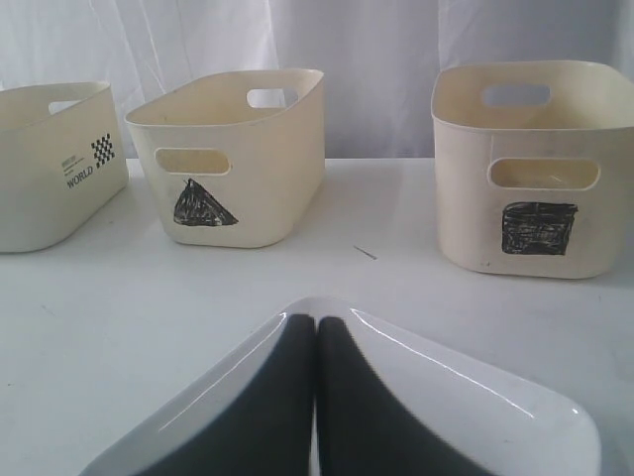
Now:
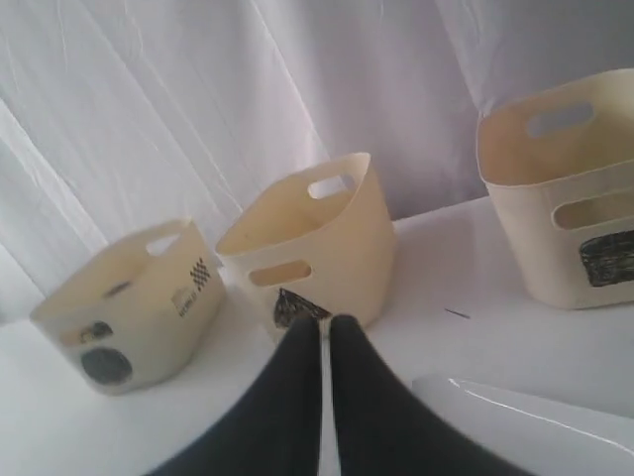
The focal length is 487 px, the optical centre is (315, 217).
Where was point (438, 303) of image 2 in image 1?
[348, 241]
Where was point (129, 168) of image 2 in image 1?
[50, 14]
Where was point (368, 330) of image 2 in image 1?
[271, 247]
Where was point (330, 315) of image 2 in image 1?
[236, 223]
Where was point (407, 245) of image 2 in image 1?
[333, 182]
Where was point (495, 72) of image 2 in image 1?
[470, 31]
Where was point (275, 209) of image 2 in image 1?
[206, 104]
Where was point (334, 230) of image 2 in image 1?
[264, 130]
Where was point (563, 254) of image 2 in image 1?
[486, 211]
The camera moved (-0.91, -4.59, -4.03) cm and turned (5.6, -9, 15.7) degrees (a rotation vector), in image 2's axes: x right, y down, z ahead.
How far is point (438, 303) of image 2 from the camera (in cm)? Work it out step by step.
Same point in image 1: (348, 241)
Lens distortion: small
With the camera's turn undone = (348, 241) rotated by (-5.6, 9, -15.7) degrees = (438, 269)
Shift in y = 269 - 303 = -34 px
Pixels from centre = 269 - 217 = 52 px
Depth = (focal length · move down - pixels from centre · move ahead) / shift = (487 · (-4.59) - 52 · (-4.03)) / (-34) = (-2235.33 - (-209.56)) / (-34) = -2025.77 / (-34) = 59.6 cm
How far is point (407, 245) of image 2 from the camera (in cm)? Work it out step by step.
Same point in image 1: (333, 182)
Lens distortion: small
With the camera's turn undone = (333, 182) rotated by (-5.6, 9, -15.7) degrees = (406, 215)
Shift in y = 215 - 245 = -30 px
Pixels from centre = 215 - 217 = -2 px
Depth = (focal length · move down - pixels from centre · move ahead) / shift = (487 · (-4.59) - (-2) · (-4.03)) / (-30) = (-2235.33 - 8.06) / (-30) = -2243.39 / (-30) = 74.8 cm
